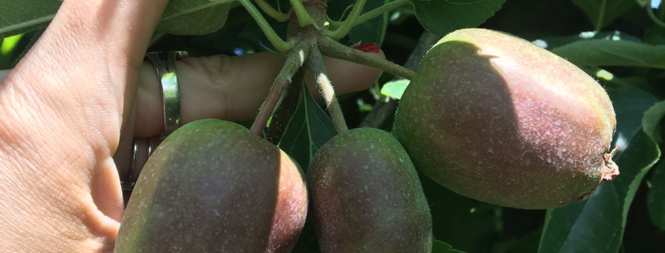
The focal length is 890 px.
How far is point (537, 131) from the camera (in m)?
0.179
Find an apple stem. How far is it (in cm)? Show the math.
Position in the image: (361, 57)
Edges: (316, 42), (415, 76)
Apparent size = sqrt((415 - 316)**2 + (76 - 42)**2) = 105 px
Physical size ~ 2.4 cm
Depth = focal length * physical size / apparent size = 890 * 2.4 / 105 = 20.3 cm
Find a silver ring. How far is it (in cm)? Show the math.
Position in the image: (168, 87)
Edges: (166, 52), (171, 132)
Apparent size = sqrt((171 - 166)**2 + (132 - 52)**2) = 80 px
Physical size ~ 2.1 cm
Depth = focal length * physical size / apparent size = 890 * 2.1 / 80 = 23.4 cm
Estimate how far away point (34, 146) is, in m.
0.192
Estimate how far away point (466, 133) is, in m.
0.181
